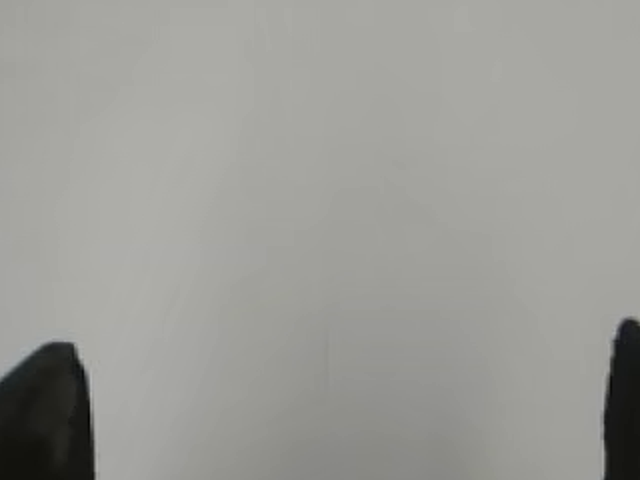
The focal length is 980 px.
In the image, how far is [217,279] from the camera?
1.209ft

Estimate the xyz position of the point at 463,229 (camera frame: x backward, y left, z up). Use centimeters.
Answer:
(-39.1, -5.7, 0.4)

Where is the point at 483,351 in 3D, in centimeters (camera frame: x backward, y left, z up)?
(-36.4, -6.0, -4.1)

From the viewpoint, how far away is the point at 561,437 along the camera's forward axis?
0.35m

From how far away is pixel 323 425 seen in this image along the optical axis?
13.49 inches

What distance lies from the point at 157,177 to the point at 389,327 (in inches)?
4.32

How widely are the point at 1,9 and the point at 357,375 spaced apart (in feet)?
0.74

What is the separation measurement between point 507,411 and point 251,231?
0.12 m

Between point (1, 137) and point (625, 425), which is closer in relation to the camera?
point (625, 425)

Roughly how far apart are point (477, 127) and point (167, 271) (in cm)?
14.8

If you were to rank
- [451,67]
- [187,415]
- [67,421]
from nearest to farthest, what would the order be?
[67,421] < [187,415] < [451,67]

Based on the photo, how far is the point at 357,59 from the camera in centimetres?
43.5

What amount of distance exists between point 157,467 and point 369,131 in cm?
16.5

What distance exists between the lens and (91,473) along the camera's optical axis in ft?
0.40

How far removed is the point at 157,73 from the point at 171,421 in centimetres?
15.6

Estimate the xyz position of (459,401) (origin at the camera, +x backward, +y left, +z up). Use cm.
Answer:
(-35.2, -5.0, -5.8)

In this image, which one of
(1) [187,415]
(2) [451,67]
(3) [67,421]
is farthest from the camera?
(2) [451,67]

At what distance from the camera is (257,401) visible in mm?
345

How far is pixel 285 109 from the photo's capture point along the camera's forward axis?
41.6 cm

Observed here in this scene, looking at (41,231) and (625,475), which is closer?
(625,475)

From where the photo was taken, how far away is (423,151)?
0.41 m

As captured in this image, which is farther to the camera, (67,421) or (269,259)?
(269,259)

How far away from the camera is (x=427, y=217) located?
1.288ft
